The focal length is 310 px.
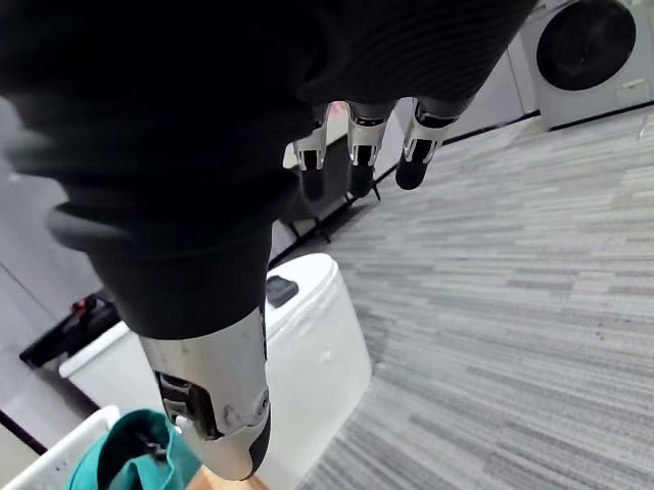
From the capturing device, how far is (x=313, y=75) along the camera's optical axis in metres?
0.05

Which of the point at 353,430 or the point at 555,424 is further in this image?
the point at 353,430

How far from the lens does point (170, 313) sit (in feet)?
0.20

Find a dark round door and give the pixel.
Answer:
(589,51)

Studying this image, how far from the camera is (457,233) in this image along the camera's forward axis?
1497 millimetres

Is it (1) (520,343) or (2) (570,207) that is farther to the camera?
(2) (570,207)

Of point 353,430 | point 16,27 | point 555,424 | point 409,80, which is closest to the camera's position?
point 16,27

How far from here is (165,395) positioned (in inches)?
3.04

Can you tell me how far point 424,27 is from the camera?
50mm

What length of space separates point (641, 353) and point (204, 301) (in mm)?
958

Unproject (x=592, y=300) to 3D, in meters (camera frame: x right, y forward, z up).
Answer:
(0.738, 0.825, -0.119)

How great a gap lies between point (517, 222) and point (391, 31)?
1502mm

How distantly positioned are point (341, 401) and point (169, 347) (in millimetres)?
952

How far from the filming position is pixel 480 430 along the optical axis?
0.70 metres

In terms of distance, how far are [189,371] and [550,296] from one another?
110.5 cm

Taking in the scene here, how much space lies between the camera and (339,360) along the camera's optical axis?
922 millimetres

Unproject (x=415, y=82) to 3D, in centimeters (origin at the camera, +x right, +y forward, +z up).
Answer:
(2.1, 6.7, 3.8)

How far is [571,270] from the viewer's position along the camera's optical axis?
3.088 feet
